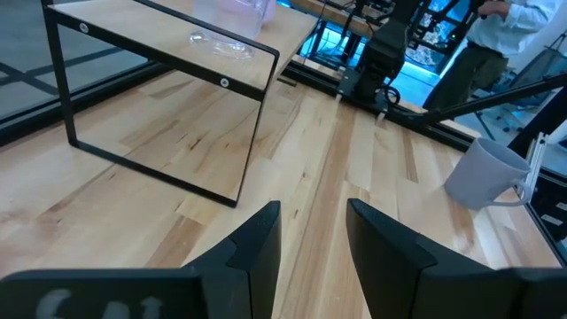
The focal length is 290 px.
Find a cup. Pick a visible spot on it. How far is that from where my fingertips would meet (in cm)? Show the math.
Where the fingertips would meet: pixel (313, 212), depth: about 11.0 cm
Cup: pixel (491, 169), depth: about 44.4 cm
Forward = object depth - fingertip depth = 44.4 - 11.0 = 33.4 cm
Right of the fingertips: about 31.0 cm
Down from the fingertips: about -0.8 cm
Total distance = sqrt(forward^2 + right^2 + down^2) = sqrt(33.4^2 + 31.0^2 + (-0.8)^2) = 45.6 cm
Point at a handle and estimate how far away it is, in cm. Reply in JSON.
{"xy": [526, 190], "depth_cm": 44.3}
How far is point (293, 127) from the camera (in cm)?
52.2
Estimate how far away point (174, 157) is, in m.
0.367
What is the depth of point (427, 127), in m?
0.677
